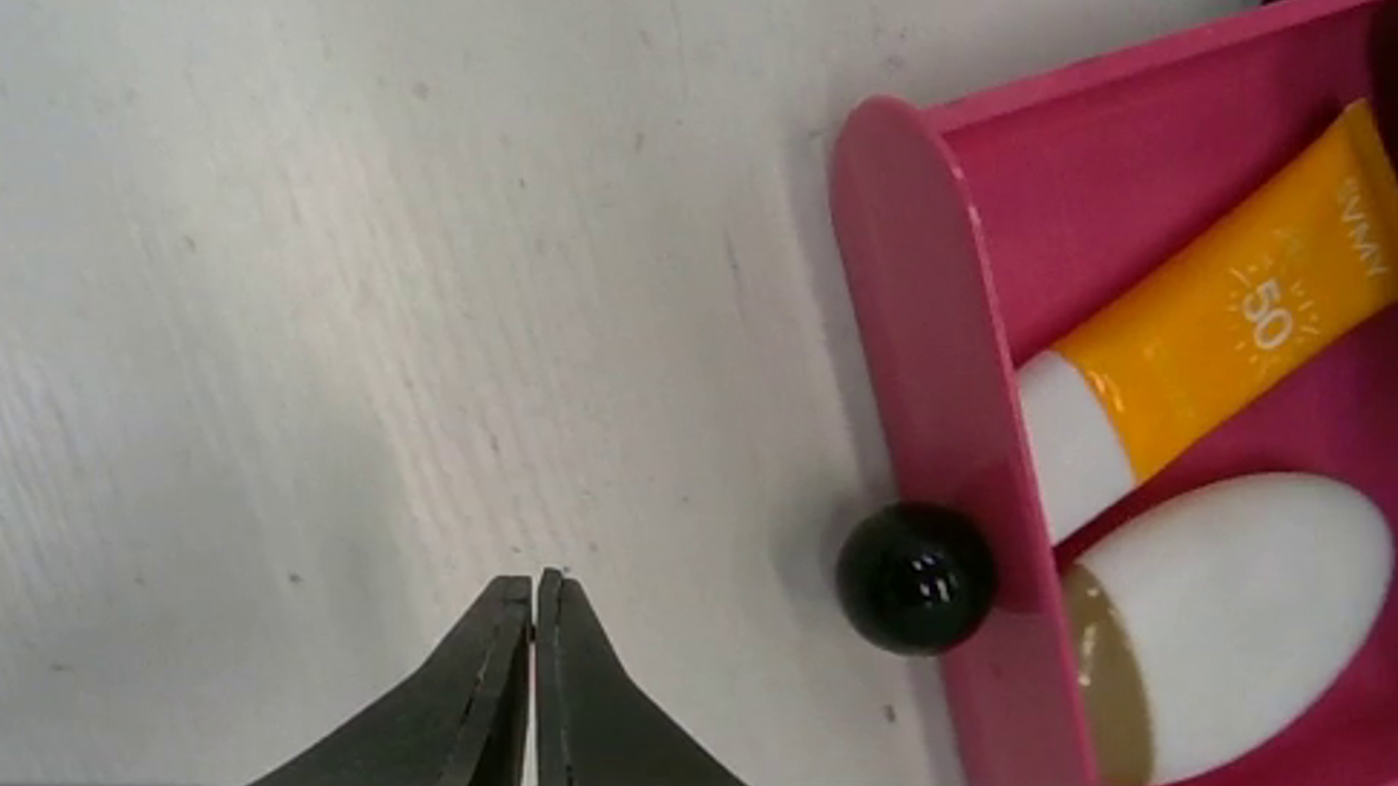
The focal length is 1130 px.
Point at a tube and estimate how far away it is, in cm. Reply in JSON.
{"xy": [1316, 251], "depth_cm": 23.3}
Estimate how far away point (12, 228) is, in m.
0.186
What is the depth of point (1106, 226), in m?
0.240
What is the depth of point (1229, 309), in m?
0.227
